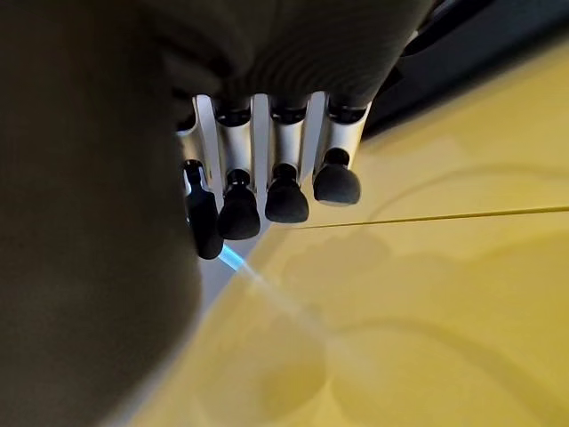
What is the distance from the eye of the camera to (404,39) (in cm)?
6.7

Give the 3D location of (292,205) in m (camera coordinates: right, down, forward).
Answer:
(0.011, -0.010, 0.137)

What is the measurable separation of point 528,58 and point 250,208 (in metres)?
0.28

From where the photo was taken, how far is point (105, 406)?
2.70 inches

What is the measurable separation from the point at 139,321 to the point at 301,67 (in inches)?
2.95

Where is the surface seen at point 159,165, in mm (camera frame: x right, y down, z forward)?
(-26, -14, 65)

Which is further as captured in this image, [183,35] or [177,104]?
[177,104]

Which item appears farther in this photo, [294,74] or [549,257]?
[549,257]

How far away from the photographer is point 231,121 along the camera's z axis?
0.389 feet

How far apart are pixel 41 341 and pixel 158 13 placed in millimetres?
65

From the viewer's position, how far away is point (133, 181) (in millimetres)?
61

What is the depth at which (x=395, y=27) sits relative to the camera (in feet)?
0.20

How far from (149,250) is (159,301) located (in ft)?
0.05

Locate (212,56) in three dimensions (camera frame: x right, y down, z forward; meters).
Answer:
(-0.013, -0.038, 0.063)

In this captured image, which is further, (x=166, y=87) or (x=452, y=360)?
(x=452, y=360)

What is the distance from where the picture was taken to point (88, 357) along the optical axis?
6.2 cm

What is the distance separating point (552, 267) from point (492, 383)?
0.07 m

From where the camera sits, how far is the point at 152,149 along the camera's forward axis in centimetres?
6.3

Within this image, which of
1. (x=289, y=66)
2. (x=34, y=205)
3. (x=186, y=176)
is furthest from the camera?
(x=186, y=176)

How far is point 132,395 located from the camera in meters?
0.07

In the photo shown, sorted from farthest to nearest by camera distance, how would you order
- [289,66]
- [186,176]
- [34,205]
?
[186,176] → [289,66] → [34,205]

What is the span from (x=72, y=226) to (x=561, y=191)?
0.23m

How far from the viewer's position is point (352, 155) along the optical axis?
130 mm
